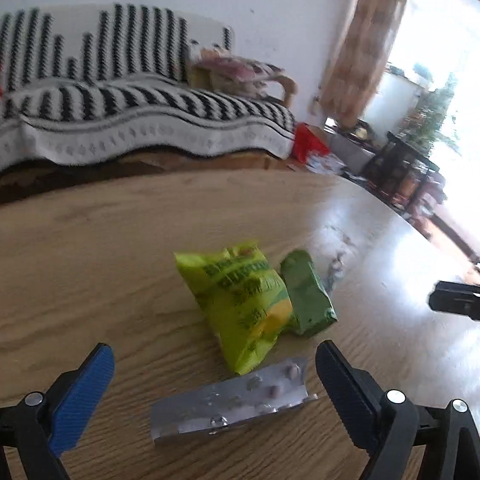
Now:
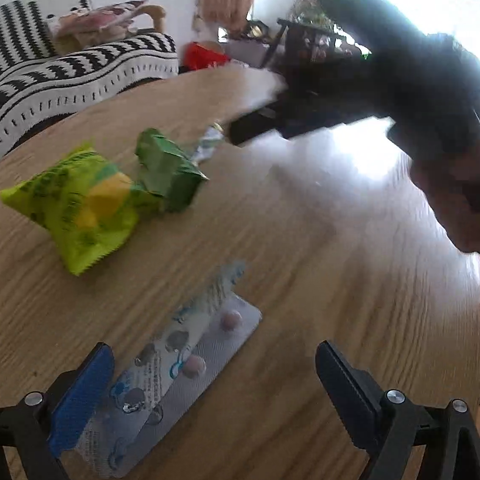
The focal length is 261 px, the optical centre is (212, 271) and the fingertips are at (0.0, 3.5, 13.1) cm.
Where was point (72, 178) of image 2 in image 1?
[261, 291]
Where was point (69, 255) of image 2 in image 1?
[236, 357]
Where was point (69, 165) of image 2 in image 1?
[257, 273]
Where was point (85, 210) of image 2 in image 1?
[262, 324]
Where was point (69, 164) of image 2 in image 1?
[256, 272]
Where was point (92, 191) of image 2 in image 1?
[271, 309]
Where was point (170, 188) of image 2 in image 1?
[314, 323]
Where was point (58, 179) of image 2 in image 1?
[247, 284]
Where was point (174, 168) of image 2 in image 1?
[325, 310]
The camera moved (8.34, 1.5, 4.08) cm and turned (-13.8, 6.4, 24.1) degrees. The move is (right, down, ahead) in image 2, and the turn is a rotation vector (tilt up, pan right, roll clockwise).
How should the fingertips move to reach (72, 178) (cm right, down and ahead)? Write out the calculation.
Same point in image 1: (261, 291)
Lens distortion: too large to triangulate
Depth ~ 12.3 cm
Right of the camera ~ -7.8 cm
Down from the camera ~ -5.2 cm
Offset = (right, down, depth) - fingertips = (-7.8, -5.2, 12.3) - (0.0, 3.5, 13.1) = (-7.8, -8.7, -0.8) cm
Is that point where the fingertips would close? no
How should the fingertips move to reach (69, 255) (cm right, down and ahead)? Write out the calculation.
Same point in image 1: (236, 357)
Lens distortion: too large to triangulate
Depth ~ 11.9 cm
Right of the camera ~ -7.3 cm
Down from the camera ~ -0.8 cm
Offset = (right, down, depth) - fingertips = (-7.3, -0.8, 11.9) - (0.0, 3.5, 13.1) = (-7.3, -4.3, -1.2) cm
Is that point where the fingertips would close? no
